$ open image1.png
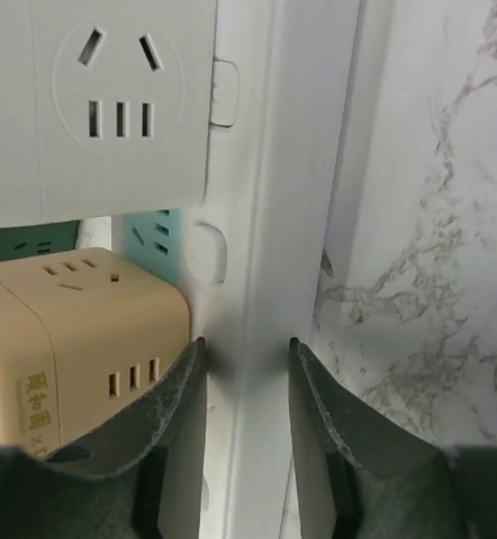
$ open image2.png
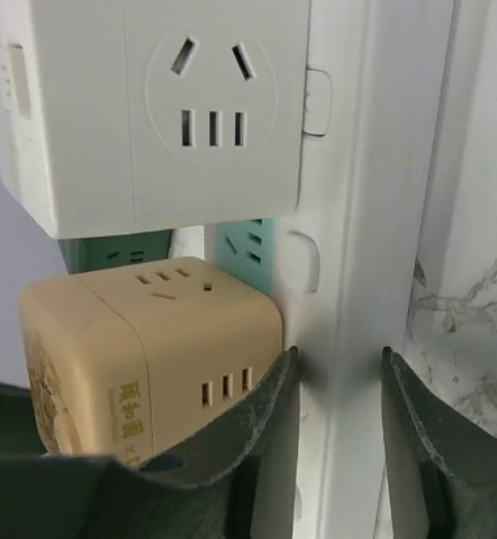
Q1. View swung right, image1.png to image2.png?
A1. No

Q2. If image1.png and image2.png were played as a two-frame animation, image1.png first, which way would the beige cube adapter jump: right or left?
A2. Right

